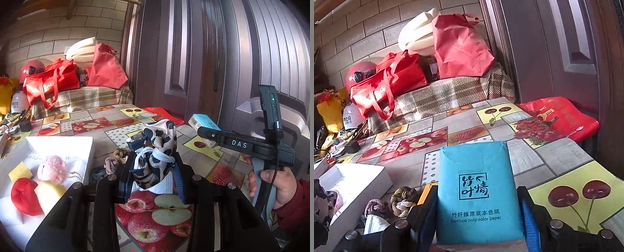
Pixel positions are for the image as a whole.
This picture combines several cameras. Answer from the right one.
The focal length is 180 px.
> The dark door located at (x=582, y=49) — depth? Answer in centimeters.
49.0
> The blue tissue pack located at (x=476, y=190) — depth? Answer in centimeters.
10.1
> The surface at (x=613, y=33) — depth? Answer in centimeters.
21.9
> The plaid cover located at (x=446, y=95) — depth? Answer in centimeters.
80.6
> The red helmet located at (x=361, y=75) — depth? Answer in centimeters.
85.8
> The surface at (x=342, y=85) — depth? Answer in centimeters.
106.9
